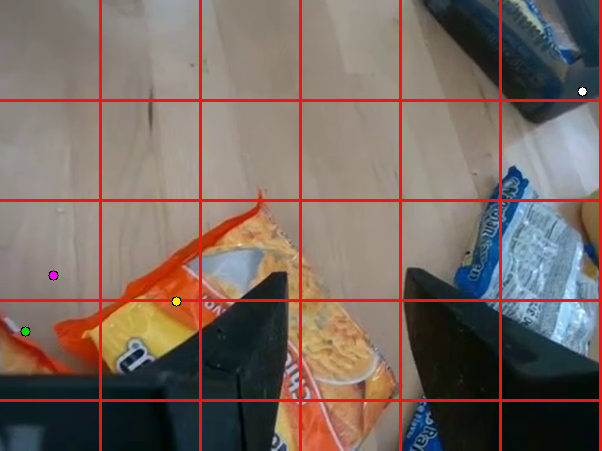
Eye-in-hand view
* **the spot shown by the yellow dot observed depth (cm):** 18.0
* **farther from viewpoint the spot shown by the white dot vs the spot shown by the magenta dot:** spot shown by the white dot
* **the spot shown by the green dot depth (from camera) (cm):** 18.2
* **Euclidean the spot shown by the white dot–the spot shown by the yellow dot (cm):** 36.7
